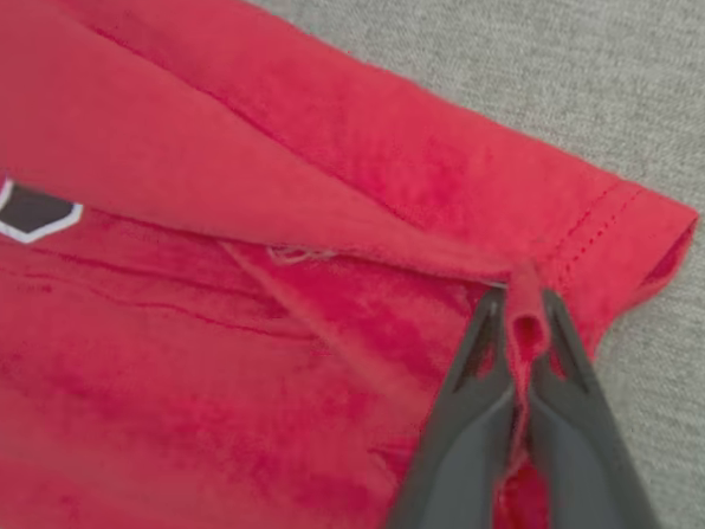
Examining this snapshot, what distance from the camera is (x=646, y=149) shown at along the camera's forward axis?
4.76 inches

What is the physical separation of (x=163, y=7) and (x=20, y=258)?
7.6cm

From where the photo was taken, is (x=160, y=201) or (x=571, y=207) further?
(x=160, y=201)

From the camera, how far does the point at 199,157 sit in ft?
0.476

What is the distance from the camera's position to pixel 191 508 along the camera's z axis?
0.146 meters

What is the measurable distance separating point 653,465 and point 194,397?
105 mm

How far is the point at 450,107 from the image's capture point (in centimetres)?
13.2

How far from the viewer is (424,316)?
0.412 ft

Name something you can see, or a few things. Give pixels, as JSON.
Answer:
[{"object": "red hem", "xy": [528, 328]}]

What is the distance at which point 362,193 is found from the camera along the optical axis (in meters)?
0.136

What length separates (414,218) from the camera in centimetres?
13.1

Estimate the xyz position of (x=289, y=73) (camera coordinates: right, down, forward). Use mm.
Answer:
(-15, -46, 147)

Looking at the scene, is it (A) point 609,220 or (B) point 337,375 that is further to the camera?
(B) point 337,375

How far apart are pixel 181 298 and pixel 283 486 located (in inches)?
2.06

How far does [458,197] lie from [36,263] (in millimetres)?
116

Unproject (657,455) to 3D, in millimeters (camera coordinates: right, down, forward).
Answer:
(62, 40, 111)

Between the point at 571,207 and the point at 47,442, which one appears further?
the point at 47,442

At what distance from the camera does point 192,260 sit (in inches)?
6.15
